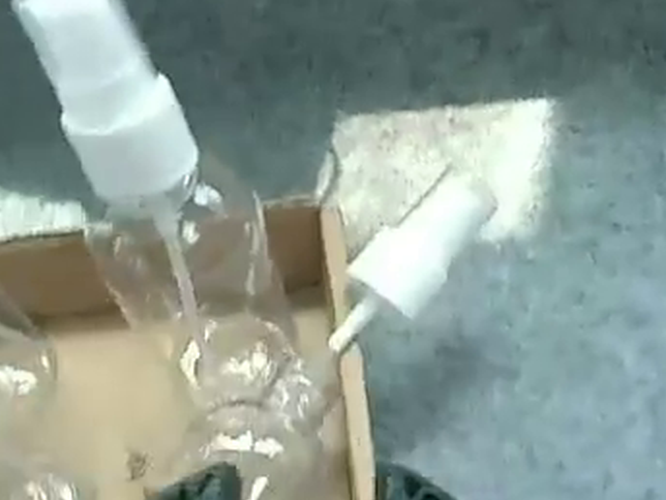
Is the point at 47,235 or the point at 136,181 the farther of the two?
the point at 47,235

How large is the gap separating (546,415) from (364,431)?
68mm

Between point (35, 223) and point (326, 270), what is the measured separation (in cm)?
11.8

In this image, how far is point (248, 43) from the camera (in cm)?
35.0

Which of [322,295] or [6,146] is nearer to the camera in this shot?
[322,295]

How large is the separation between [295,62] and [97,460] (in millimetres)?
168

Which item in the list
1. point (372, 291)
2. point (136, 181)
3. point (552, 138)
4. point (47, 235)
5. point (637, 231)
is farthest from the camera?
point (552, 138)

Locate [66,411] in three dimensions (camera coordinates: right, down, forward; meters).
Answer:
(-0.083, 0.050, 0.267)

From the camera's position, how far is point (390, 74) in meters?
0.332

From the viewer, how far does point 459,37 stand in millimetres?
338

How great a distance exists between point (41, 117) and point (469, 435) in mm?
204

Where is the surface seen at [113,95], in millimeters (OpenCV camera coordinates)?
(-40, -28, 163)

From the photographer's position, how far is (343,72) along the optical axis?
0.336m

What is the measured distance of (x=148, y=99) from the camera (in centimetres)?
16.8

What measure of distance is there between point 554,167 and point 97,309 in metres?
0.160

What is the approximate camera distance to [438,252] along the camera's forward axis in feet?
0.738

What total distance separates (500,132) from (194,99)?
115 mm

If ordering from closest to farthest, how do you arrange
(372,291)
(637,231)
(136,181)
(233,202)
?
(136,181) < (233,202) < (372,291) < (637,231)

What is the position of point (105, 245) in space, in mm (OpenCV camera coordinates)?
(-50, -1, 191)

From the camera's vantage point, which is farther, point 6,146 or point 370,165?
point 6,146

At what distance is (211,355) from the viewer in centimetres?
21.7

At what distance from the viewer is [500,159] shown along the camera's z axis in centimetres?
30.5

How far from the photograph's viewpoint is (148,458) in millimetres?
257
